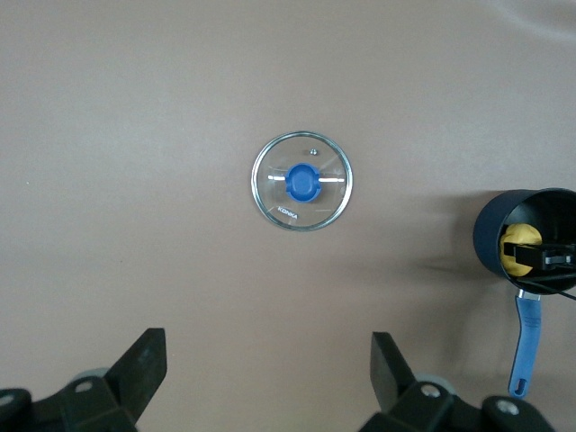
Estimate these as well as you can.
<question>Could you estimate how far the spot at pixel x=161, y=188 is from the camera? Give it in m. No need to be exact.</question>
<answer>Close to 0.60 m.</answer>
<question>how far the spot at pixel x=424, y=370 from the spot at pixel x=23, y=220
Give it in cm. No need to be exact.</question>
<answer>Roughly 77 cm in a straight line.</answer>
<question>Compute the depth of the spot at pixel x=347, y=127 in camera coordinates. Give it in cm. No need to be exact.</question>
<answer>Close to 60 cm.</answer>
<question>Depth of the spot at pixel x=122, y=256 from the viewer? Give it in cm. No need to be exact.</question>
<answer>It's 62 cm away.</answer>
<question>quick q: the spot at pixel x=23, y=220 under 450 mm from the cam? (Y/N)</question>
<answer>N.</answer>
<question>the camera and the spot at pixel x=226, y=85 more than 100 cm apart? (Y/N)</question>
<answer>N.</answer>
